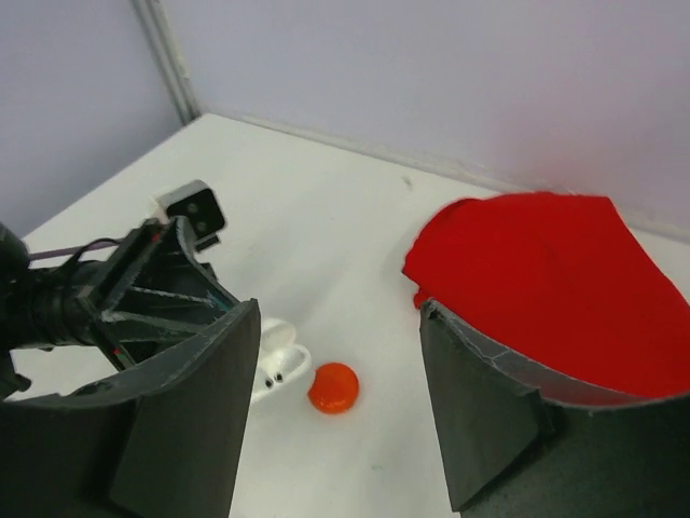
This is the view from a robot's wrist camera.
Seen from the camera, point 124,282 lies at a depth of 0.240 m.
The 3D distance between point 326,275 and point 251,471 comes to 0.224 m.
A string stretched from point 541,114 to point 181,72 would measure 0.623 m.
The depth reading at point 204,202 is 0.331 m.
